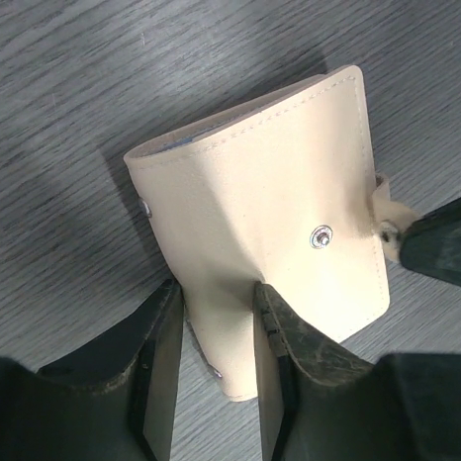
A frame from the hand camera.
**The gripper must shift which way to line up with the leather at (x=258, y=173), left or right?**
Right.

**Along the approach axis only, how far from the fingertips to the small metal stud at (x=322, y=232)?**
Approx. 14 mm.

**How big is the sideways gap from the hand to the small metal stud at (x=322, y=232), and which way?**
38 mm right.

**How far ahead along the tool axis is the leather at (x=258, y=173) from the TCP?**
Approx. 13 mm.

